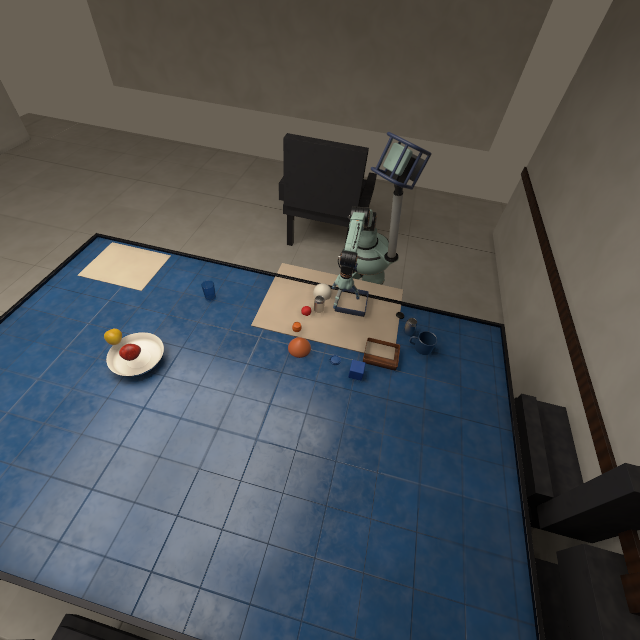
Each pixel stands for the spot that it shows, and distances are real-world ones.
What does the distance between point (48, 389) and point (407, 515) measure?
1.682m

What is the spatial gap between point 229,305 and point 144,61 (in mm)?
6127

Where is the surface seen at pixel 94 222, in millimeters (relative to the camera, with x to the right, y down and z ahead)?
(-2351, -1017, 3737)

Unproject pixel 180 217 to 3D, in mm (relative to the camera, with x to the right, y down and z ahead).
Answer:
(-1519, -1116, 3904)

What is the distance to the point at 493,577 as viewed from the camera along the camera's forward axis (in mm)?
1305

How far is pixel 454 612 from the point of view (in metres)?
1.230

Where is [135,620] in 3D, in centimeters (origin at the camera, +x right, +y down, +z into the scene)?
(-58.8, 95.8, 114.3)

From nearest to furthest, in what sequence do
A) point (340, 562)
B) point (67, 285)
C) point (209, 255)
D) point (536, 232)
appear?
1. point (340, 562)
2. point (67, 285)
3. point (536, 232)
4. point (209, 255)

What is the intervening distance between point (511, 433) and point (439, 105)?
5303mm

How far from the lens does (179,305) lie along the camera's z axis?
6.735ft

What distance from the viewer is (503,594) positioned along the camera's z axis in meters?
1.274

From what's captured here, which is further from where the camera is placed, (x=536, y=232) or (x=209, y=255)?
(x=209, y=255)

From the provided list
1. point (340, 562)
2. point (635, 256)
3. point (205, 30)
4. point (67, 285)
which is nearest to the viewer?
point (340, 562)

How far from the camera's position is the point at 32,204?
3864 millimetres

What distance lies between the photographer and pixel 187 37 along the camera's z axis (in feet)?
18.031

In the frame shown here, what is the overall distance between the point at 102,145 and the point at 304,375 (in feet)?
16.206

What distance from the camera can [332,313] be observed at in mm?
2087

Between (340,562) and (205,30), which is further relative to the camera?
(205,30)

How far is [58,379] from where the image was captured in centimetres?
169.5

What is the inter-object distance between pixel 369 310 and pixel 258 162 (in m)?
3.607

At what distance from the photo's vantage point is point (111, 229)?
3.682 m

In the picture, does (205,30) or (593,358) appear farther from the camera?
(205,30)

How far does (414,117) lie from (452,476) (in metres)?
5.594
